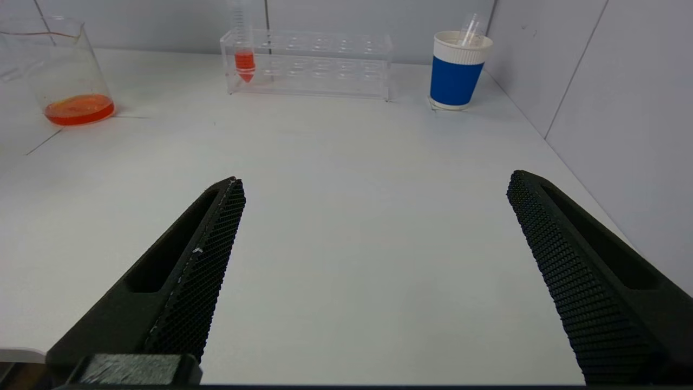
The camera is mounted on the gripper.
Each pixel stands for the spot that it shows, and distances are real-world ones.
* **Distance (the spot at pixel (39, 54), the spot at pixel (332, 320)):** 41.4 centimetres
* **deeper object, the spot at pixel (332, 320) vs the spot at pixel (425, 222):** the spot at pixel (425, 222)
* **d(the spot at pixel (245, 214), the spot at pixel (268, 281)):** 7.9 centimetres
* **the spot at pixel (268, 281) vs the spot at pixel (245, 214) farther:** the spot at pixel (245, 214)
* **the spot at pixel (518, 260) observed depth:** 28.7 centimetres
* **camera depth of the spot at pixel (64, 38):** 36.9 centimetres
